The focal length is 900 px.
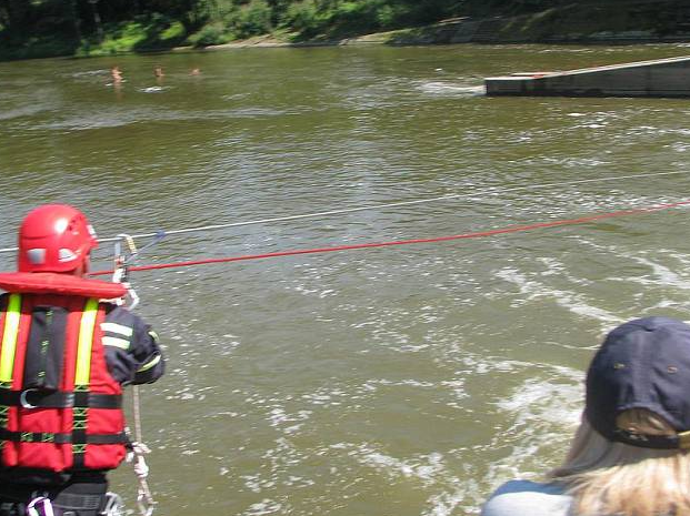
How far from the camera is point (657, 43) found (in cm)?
3703

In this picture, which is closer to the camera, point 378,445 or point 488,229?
point 378,445

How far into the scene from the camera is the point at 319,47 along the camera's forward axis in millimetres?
52472

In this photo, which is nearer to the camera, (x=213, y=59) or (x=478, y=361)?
(x=478, y=361)

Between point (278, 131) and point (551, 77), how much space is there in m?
7.20

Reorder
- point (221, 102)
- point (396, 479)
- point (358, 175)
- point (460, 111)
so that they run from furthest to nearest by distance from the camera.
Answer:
point (221, 102) → point (460, 111) → point (358, 175) → point (396, 479)

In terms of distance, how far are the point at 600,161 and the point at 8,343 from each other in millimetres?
13489

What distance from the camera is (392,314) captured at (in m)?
9.16

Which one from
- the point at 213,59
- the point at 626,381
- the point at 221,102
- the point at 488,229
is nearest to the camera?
the point at 626,381

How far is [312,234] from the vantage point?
1214cm

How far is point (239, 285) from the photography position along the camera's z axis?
10367 mm

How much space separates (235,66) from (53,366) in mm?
41589

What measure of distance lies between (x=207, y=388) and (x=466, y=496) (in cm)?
282

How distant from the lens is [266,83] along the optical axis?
33.2m

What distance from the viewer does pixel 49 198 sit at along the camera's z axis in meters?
16.2

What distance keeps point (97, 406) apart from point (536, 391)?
461cm

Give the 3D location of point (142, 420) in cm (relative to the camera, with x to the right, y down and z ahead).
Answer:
(-165, 133, 740)

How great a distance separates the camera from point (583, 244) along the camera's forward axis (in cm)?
1087

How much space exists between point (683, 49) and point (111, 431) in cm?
3382

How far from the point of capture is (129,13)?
74535 mm

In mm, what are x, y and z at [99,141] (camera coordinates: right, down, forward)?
(-6014, -2858, 22084)

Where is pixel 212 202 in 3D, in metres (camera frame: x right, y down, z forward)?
(-2.15, -0.91, 14.69)

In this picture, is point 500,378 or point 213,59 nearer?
point 500,378
